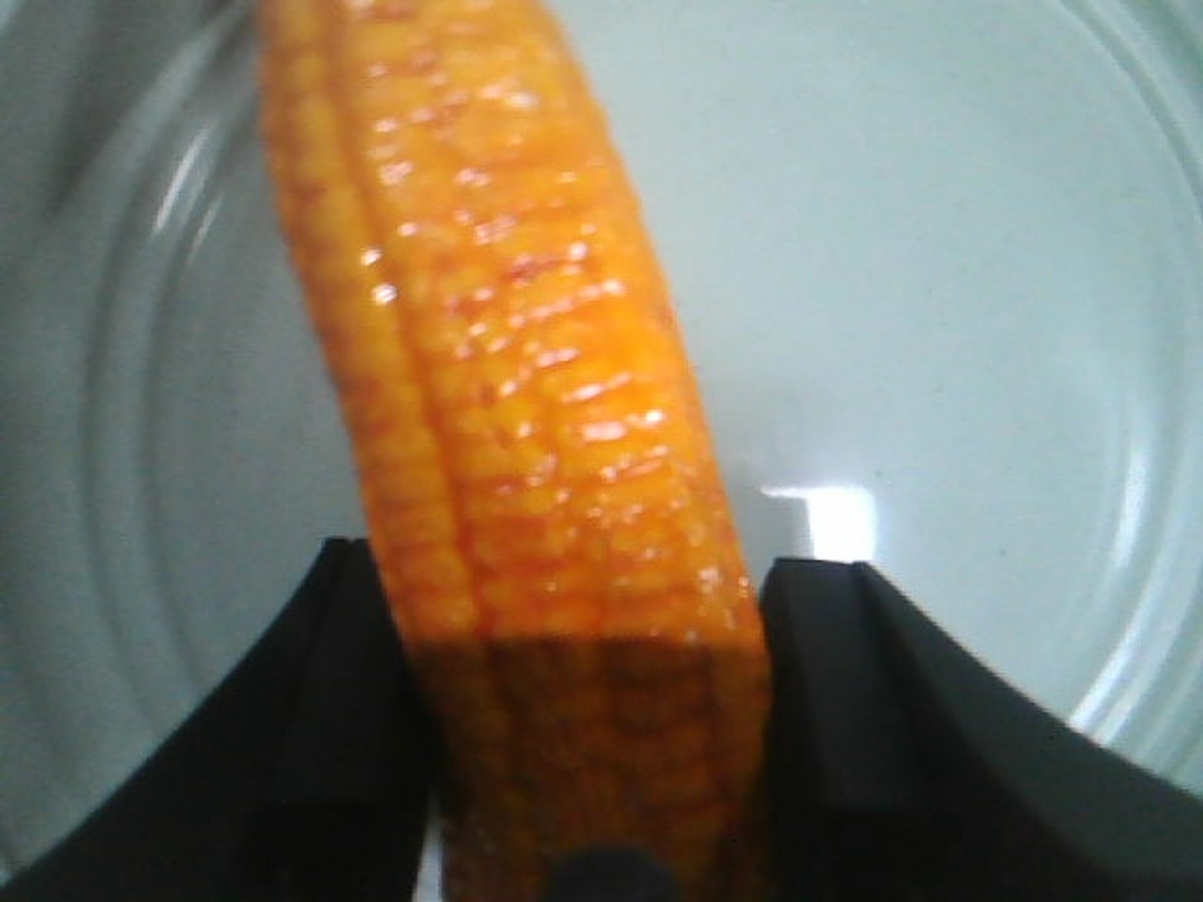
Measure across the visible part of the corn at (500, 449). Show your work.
Real size ~ 3.3 cm
Endpoints: (361, 484), (697, 402)
Size in pixels = sqrt((697 - 361)**2 + (484 - 402)**2) = 346 px
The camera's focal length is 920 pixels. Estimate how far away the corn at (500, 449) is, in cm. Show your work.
Depth = focal length * real size / size in pixels = 920 * 3.3 / 346 = 8.8 cm
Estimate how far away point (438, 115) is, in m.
0.083
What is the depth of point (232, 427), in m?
0.116
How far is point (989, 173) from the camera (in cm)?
13.2
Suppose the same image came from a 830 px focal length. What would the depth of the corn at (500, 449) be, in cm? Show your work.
Depth = focal length * real size / size in pixels = 830 * 3.3 / 346 = 7.9 cm
